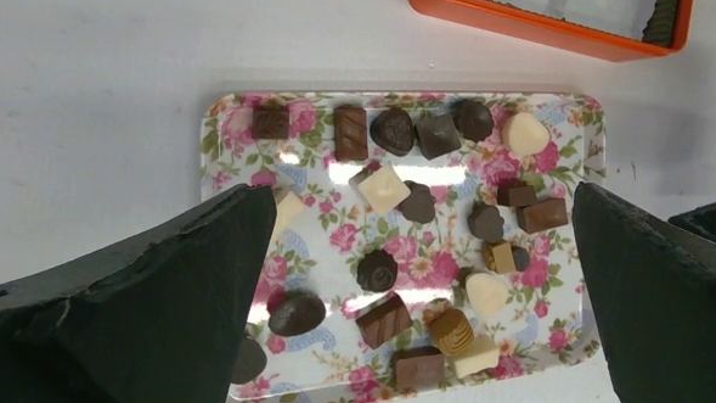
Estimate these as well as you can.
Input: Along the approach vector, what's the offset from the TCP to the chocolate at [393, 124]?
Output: 14.9 centimeters
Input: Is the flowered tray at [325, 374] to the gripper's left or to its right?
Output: left
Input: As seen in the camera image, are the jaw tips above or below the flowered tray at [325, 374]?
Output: above
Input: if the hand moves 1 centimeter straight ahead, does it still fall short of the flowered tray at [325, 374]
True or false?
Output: true
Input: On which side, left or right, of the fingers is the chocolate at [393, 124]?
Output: left
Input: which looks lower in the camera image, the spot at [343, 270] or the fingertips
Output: the spot at [343, 270]
